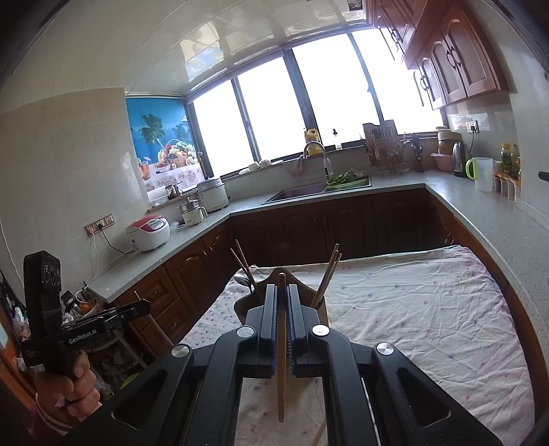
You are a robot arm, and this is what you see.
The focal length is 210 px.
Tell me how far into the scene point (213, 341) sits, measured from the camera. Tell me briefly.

Depth: 454 millimetres.

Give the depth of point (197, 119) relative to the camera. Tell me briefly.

2193 millimetres, roughly.

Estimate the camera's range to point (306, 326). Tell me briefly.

Estimated at 81 millimetres.

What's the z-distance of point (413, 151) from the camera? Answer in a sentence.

Its depth is about 1244 millimetres.

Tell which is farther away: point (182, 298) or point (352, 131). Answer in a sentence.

Point (352, 131) is more distant.

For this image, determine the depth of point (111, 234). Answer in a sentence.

It's about 1199 millimetres away.

